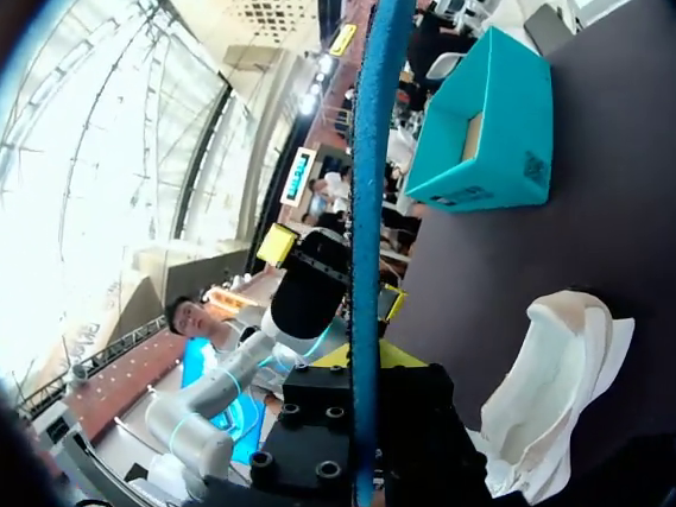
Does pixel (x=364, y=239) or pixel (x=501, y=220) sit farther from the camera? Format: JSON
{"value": "pixel (x=501, y=220)"}
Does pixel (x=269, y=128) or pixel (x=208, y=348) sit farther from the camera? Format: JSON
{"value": "pixel (x=269, y=128)"}
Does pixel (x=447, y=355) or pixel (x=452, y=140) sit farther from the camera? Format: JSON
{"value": "pixel (x=452, y=140)"}
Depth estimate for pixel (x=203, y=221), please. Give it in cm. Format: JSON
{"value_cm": 575.9}
